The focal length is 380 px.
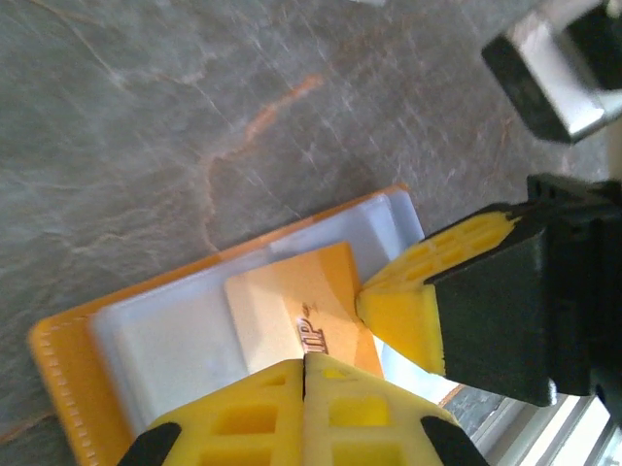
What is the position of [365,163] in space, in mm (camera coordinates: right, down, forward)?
(29, -34, 187)

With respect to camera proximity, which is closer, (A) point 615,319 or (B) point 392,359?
(A) point 615,319

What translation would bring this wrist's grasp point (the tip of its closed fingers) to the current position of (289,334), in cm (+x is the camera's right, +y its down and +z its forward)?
(-0.7, 0.1, 4.3)

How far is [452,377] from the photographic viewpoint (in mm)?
128

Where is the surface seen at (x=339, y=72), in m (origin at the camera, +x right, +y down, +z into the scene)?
(0.017, -0.080, 0.189)

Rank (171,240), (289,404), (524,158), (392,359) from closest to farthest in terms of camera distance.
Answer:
(289,404) < (171,240) < (392,359) < (524,158)

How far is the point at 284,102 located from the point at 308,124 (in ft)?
0.048

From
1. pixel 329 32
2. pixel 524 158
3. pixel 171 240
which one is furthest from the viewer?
pixel 524 158

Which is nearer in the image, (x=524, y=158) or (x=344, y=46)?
(x=344, y=46)

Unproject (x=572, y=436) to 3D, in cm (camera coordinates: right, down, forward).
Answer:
(16.5, 12.5, 23.4)

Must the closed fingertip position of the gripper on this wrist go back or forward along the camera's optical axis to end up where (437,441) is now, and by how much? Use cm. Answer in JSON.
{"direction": "back", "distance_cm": 3.8}

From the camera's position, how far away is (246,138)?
0.507ft

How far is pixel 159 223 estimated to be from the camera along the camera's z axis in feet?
0.426

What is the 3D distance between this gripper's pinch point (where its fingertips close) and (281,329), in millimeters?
43

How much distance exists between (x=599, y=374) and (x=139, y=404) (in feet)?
0.469

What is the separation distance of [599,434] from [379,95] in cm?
26.2

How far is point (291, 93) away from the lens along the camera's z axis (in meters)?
0.171

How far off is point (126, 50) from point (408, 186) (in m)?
0.140

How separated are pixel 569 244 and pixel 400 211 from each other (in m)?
0.076

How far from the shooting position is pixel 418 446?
5.5cm

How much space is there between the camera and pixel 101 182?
0.403 feet

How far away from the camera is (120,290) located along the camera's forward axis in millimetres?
120

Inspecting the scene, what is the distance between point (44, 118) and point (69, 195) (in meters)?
0.025

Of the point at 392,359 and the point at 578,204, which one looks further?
the point at 392,359

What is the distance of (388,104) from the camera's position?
0.204m

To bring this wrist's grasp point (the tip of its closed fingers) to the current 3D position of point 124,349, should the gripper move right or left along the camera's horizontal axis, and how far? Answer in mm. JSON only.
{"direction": "left", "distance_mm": 57}

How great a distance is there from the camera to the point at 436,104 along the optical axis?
227 mm
